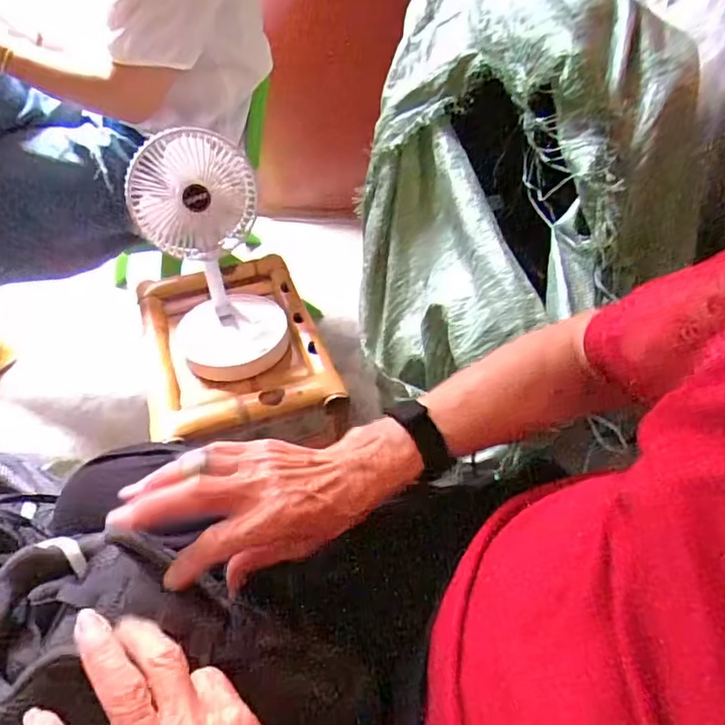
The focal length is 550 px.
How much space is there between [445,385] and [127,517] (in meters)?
0.24

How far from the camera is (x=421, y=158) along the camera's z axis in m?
0.81

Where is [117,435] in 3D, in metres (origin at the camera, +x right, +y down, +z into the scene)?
(-0.493, 0.147, 1.116)

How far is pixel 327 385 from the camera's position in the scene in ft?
2.59

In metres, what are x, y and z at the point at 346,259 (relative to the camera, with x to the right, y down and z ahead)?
(-0.048, -0.313, 1.691)

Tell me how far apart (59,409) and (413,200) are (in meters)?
0.82

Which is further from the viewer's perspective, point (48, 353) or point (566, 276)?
point (48, 353)

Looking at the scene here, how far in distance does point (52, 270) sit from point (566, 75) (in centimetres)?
92.7

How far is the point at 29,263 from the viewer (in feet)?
3.36

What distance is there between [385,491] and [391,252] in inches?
20.42

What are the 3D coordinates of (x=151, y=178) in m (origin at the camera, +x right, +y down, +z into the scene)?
(-0.275, -0.240, 0.720)

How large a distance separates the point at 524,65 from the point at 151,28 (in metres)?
0.61

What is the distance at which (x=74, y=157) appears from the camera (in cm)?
93.9

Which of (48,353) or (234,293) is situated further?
(48,353)

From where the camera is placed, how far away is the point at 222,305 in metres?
0.90

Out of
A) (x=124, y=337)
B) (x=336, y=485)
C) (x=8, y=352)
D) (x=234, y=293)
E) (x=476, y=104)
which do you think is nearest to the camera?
(x=336, y=485)

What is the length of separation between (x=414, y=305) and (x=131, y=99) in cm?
56.0

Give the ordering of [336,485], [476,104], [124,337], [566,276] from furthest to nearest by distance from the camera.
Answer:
[124,337] > [476,104] > [566,276] > [336,485]

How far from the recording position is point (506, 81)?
2.426 ft

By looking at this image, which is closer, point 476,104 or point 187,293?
point 476,104

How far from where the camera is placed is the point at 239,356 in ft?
2.83

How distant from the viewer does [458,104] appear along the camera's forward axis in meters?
0.78

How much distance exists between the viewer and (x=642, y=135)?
66.7 centimetres
